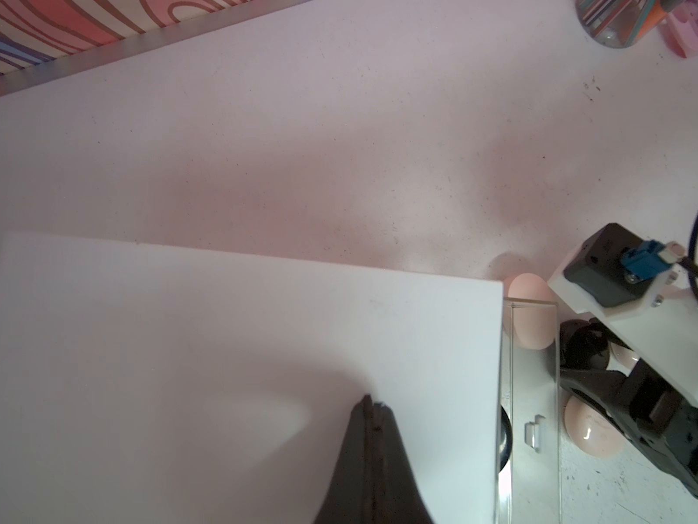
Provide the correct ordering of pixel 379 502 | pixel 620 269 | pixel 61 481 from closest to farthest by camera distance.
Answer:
pixel 379 502 < pixel 61 481 < pixel 620 269

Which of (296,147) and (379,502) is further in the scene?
(296,147)

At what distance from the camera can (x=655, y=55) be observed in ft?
1.022

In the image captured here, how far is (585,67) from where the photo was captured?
0.305 meters

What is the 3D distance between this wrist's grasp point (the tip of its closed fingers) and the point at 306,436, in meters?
0.022

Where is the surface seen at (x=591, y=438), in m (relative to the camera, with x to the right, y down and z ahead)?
(0.214, 0.145, 0.241)

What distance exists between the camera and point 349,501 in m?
0.062

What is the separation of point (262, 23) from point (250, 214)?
0.189 metres

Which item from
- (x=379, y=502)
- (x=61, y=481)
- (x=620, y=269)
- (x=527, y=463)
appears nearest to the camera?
(x=379, y=502)

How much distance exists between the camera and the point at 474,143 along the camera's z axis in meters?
0.288

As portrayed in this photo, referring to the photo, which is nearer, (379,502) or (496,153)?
(379,502)

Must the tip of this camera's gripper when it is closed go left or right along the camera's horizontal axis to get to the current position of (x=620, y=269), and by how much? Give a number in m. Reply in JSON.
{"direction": "right", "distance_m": 0.154}

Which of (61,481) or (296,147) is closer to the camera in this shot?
(61,481)

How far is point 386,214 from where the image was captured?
0.278 meters

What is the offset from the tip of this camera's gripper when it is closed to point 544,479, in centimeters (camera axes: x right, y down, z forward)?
(16.7, 13.3, 15.4)

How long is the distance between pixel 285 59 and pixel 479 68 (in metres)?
0.204

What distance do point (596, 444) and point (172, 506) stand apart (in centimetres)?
32.0

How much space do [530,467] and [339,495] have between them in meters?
0.279

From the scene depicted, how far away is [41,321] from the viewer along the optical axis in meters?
0.097

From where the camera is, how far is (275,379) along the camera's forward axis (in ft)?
0.301

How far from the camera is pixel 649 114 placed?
302 mm

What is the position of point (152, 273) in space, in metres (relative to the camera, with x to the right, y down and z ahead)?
(-0.060, 0.003, 0.096)

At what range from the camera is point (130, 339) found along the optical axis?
9.5cm

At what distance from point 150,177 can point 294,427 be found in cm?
28.5

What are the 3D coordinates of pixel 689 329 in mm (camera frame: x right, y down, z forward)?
(201, 37, 155)

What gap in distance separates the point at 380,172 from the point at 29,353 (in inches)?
9.84

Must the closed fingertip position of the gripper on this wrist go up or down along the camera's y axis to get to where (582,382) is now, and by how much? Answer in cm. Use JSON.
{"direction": "down", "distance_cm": 4.3}
